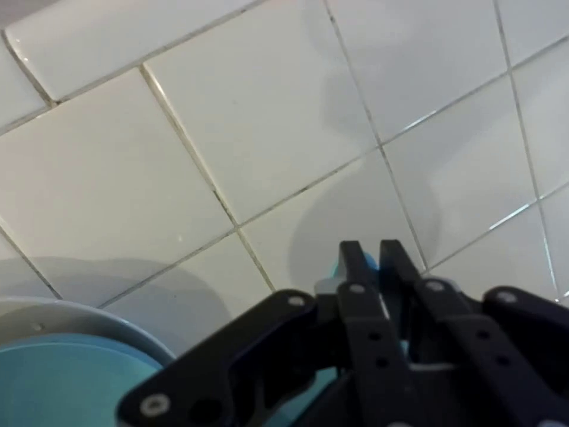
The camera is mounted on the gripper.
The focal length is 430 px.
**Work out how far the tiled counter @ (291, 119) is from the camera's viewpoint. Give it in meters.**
0.272m

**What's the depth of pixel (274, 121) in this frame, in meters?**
0.269m

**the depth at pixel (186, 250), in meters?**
0.278m

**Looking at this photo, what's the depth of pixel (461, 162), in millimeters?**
320mm

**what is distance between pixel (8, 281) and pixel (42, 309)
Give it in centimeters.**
3.1cm

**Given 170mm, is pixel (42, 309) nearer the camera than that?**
no

